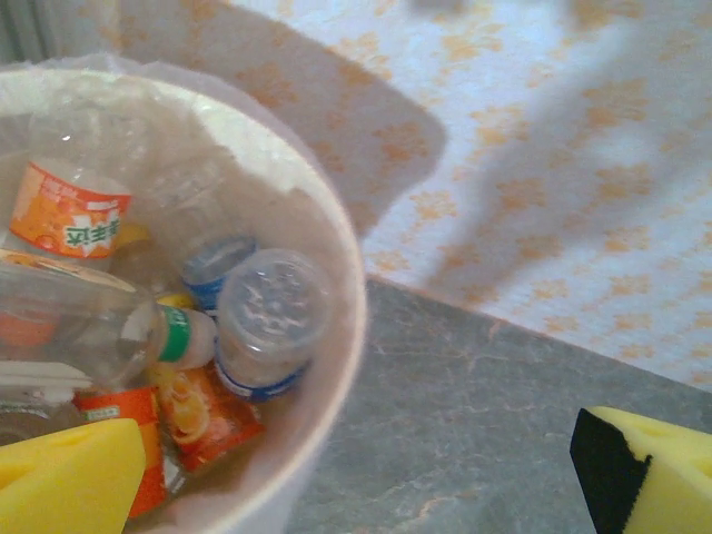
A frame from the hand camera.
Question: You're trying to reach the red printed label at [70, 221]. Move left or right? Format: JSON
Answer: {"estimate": "left"}

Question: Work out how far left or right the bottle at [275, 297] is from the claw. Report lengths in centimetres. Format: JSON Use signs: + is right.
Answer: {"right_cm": -4}

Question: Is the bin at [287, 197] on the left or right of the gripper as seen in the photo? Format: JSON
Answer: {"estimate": "left"}

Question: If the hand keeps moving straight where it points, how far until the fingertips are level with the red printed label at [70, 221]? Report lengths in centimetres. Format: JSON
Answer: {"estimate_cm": 16}

